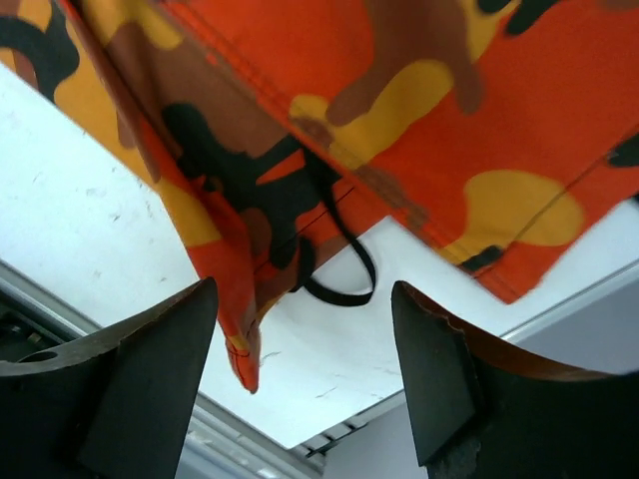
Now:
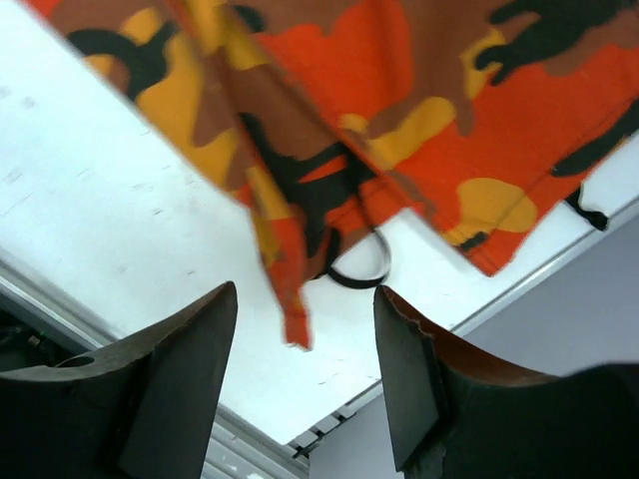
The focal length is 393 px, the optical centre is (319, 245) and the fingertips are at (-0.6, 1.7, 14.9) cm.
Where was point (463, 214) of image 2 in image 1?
[470, 221]
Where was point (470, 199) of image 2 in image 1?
[480, 200]
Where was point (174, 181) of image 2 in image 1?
[124, 184]
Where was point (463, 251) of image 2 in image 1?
[469, 272]
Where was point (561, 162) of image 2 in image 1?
[625, 144]
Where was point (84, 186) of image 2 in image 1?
[42, 190]
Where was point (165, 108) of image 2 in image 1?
[83, 105]
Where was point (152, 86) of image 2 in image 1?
[65, 80]
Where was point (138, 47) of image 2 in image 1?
[42, 34]
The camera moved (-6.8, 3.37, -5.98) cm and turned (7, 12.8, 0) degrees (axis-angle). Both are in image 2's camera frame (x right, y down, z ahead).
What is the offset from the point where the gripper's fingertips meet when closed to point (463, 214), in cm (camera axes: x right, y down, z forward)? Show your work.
Match in image 1: (470, 221)
Lens distortion: small
With the camera's turn undone = (470, 221) rotated by (-7, -12.8, 0) degrees = (376, 269)
Disparity in x = 376 - 463 = -87 px
Pixels from centre = 376 - 319 = 57 px
Depth = (focal length · move right - pixels from centre · move ahead) / disparity = (393 · (-6.8) - 57 · (-5.98)) / (-87) = (-2672.4 - (-340.86)) / (-87) = -2331.54 / (-87) = 26.8 cm
Right of the camera = (x - centre x) · depth / focal length = (463 - 319) · 26.8 / 393 = 9.8 cm
Down from the camera = (y - centre y) · depth / focal length = (214 - 245) · 26.8 / 393 = -2.1 cm
Offset = (right, down, depth) - fingertips = (9.8, -2.1, 26.8) - (-0.6, 1.7, 14.9) = (10.4, -3.8, 11.9) cm
Between the fingers? no
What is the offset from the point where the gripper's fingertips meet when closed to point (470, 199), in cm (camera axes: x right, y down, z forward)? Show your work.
Match in image 1: (480, 200)
Lens distortion: small
With the camera's turn undone = (480, 200) rotated by (-7, -12.8, 0) degrees = (384, 250)
Disparity in x = 384 - 470 = -86 px
Pixels from centre = 384 - 319 = 65 px
Depth = (focal length · move right - pixels from centre · move ahead) / disparity = (393 · (-6.8) - 65 · (-5.98)) / (-86) = (-2672.4 - (-388.7)) / (-86) = -2283.7 / (-86) = 26.6 cm
Right of the camera ≈ 10.3 cm
Down from the camera ≈ -3.2 cm
Offset = (right, down, depth) - fingertips = (10.3, -3.2, 26.6) - (-0.6, 1.7, 14.9) = (10.9, -4.9, 11.7) cm
Between the fingers? no
